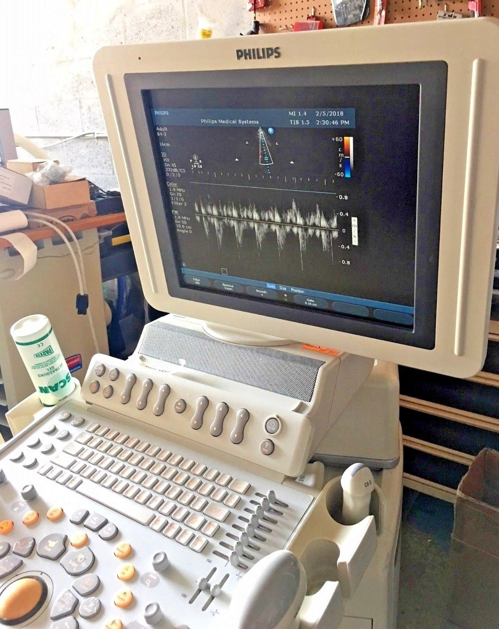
lens-to-gray key at (116, 502) distance = 93.8 cm
farther one between the monitor screen at (299, 192) and the ultrasound gel bottle at (42, 358) = the ultrasound gel bottle
lens-to-point (441, 412) distance = 149.3 cm
